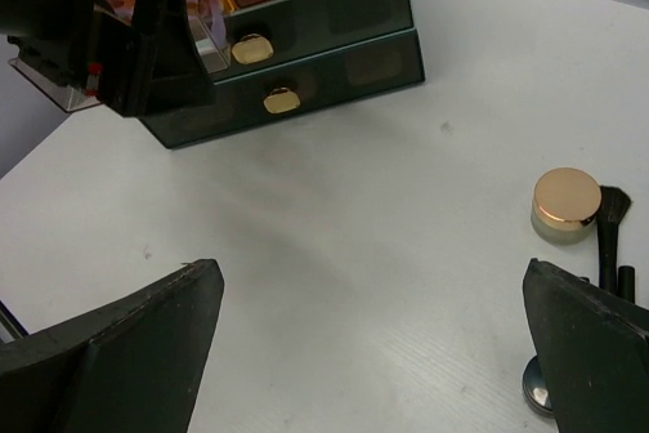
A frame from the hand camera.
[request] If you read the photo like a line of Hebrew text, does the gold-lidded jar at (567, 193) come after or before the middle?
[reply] before
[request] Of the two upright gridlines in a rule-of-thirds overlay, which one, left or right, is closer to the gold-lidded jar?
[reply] right
